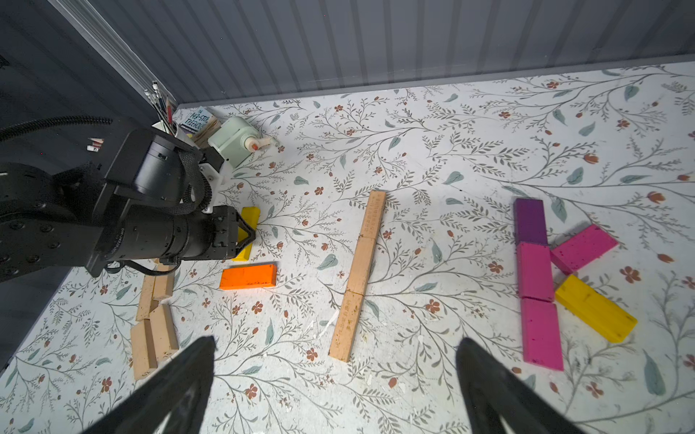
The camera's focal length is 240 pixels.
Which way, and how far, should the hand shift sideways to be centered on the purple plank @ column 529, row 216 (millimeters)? right: 244 millimeters
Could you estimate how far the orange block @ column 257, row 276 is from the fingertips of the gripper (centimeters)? approx. 30.5 centimeters
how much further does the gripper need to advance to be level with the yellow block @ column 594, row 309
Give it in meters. approx. 0.123 meters
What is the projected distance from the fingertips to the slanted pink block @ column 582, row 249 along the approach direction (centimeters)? approx. 17.1 centimeters
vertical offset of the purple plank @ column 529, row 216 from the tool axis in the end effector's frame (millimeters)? down: 54 millimeters
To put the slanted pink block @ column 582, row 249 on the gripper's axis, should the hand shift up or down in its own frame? down
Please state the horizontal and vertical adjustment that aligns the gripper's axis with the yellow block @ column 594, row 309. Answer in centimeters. right: 26.5 centimeters, then down: 10.8 centimeters
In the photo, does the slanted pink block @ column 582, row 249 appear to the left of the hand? no
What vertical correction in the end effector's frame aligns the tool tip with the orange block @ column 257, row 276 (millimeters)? down: 159 millimeters
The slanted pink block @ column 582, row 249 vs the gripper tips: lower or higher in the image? higher
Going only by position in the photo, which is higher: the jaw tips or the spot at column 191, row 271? the spot at column 191, row 271
